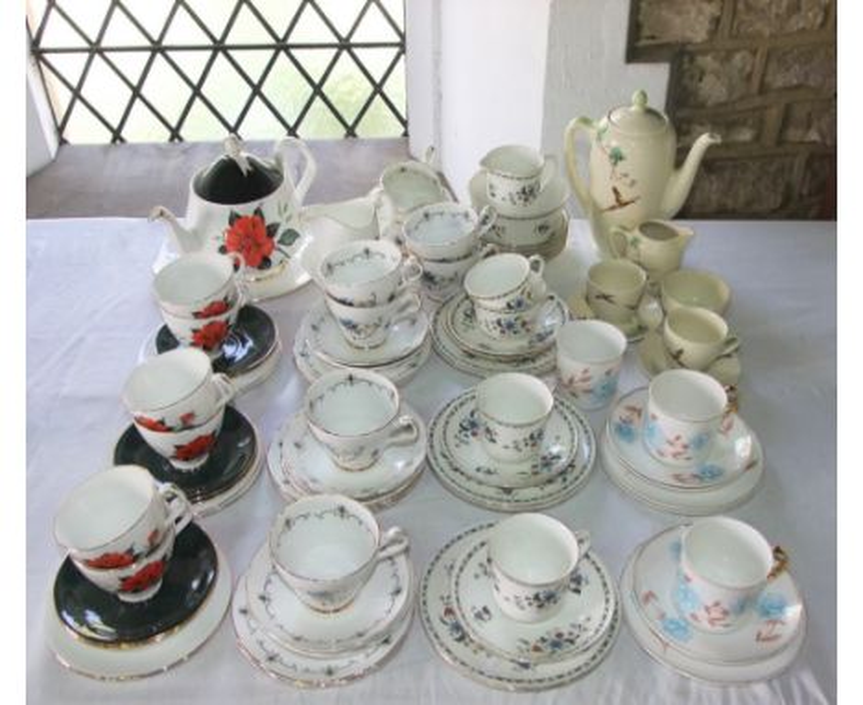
1. Depth estimate for the white teacup at pixel (331,549), please. Report lengths in millimetres.
1147
2. In terms of depth, which comes first from the camera: the floral pattern plate at pixel (476,652) or the spot at pixel (504,344)?
floral pattern plate at pixel (476,652)
3. 2000 millimeters — is the cup and saucer set at pixel (131,578) closer than that to the camera?
yes
